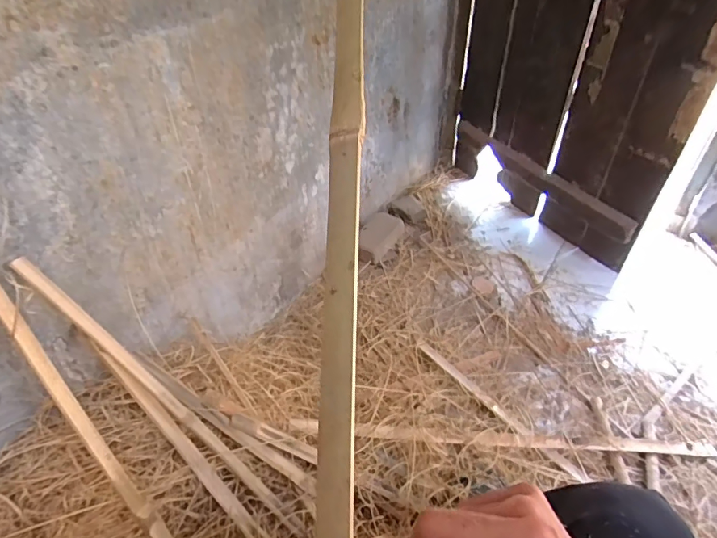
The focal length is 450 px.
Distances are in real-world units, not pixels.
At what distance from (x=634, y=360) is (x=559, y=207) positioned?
1.796 ft

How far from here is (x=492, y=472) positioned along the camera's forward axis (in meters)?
0.88

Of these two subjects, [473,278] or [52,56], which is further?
[473,278]

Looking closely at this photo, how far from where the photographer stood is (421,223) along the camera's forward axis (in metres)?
1.58

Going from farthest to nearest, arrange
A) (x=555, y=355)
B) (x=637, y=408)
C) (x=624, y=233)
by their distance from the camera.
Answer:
(x=624, y=233)
(x=555, y=355)
(x=637, y=408)

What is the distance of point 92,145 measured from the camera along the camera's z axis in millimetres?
702

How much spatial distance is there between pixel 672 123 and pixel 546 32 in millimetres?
448

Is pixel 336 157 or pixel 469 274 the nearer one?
pixel 336 157

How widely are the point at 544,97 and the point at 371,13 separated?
0.59 m

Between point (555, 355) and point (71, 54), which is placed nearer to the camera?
point (71, 54)

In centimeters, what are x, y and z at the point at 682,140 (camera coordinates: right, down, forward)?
(77.1, -30.6, 107.8)

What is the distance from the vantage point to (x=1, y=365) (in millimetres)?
704

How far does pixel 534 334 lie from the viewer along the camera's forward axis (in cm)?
122.5

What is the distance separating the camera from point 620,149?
1.22 metres

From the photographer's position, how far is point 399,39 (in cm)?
130.1

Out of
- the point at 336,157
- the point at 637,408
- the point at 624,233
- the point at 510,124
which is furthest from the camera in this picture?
the point at 510,124

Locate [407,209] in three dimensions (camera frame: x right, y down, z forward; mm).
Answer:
(171, -208, 1584)

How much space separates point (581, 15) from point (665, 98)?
12.32 inches

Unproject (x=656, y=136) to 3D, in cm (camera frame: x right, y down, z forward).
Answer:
(73.9, -33.0, 112.5)

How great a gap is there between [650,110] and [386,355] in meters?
0.89

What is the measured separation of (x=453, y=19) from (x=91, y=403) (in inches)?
58.91

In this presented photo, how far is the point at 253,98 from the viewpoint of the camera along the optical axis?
3.091 feet

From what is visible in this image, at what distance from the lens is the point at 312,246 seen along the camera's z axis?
130.5 cm
